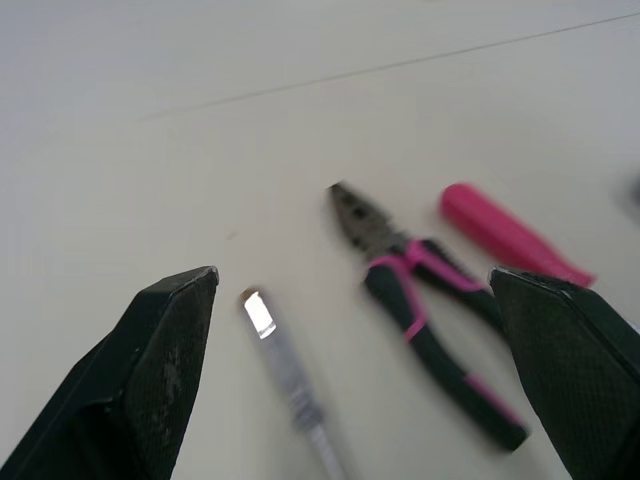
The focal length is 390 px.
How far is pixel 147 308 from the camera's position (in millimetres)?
69

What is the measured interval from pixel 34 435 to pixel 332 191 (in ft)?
0.621

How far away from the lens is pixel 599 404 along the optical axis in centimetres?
6.3

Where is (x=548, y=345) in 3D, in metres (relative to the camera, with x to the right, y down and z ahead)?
(0.044, 0.021, 0.076)

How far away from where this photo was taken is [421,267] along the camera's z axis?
0.204 m

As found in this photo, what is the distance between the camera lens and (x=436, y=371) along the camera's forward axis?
0.565ft

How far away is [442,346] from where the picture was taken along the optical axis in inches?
7.03

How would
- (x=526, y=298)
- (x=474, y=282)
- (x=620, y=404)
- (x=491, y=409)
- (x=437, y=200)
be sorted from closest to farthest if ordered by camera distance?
(x=620, y=404) < (x=526, y=298) < (x=491, y=409) < (x=474, y=282) < (x=437, y=200)

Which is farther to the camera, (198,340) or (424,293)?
(424,293)

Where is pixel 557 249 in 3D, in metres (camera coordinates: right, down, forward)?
(0.136, 0.006, 0.226)

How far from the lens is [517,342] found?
8.8 cm

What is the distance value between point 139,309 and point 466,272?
0.549 feet

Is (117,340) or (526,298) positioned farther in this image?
(526,298)

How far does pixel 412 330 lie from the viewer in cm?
18.2

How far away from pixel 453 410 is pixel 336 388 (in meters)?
0.053

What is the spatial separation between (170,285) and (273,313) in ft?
0.407

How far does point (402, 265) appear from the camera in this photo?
0.673 feet

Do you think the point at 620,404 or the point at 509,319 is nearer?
the point at 620,404

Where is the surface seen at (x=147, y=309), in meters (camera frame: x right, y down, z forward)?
(-0.031, 0.012, 0.069)

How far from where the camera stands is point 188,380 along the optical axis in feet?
0.255

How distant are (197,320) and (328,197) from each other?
165 mm

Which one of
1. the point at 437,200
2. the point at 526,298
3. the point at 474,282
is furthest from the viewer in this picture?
the point at 437,200
